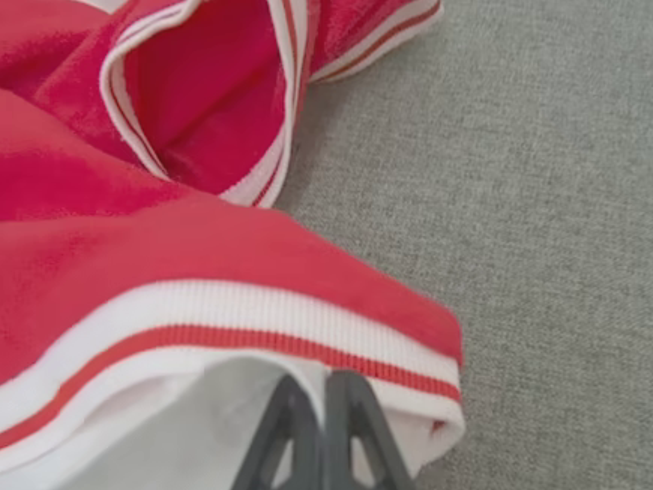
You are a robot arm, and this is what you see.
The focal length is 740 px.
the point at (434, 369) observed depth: 115 mm
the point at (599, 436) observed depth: 151 mm
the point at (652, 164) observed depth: 191 mm
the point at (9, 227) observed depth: 147 mm
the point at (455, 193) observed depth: 192 mm
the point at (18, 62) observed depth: 200 mm
